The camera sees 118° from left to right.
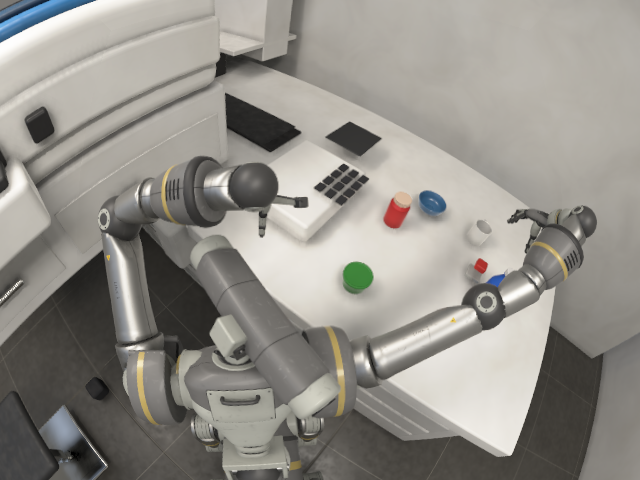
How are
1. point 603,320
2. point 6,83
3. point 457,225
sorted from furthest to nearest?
point 603,320 → point 457,225 → point 6,83

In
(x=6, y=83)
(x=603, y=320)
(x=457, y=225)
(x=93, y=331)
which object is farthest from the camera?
(x=603, y=320)

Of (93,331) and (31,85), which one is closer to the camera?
(31,85)

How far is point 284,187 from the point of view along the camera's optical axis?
105.3 centimetres

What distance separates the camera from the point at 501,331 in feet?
3.044

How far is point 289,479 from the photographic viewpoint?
81.6 centimetres

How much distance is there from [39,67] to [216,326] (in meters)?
0.689

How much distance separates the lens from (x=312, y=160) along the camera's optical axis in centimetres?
116.2

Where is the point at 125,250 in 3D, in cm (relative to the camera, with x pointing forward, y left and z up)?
(50.2, 36.5, -2.0)

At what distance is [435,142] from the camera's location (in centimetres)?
177.0

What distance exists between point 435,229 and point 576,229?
685mm

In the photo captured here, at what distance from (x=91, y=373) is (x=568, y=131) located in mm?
2945

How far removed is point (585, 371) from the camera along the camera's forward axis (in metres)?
1.721

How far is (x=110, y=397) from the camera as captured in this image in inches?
50.40

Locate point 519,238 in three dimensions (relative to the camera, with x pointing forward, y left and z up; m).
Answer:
(1.223, -0.920, 0.007)

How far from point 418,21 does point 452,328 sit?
5.265 feet

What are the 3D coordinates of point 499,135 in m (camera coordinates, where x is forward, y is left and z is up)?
(1.474, -1.012, 0.589)

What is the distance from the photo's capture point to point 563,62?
995 millimetres

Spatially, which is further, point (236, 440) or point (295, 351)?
point (236, 440)

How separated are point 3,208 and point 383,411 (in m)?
1.450

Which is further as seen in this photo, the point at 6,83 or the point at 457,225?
the point at 457,225

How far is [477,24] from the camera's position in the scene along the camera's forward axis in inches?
45.62

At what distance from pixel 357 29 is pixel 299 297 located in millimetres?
1617
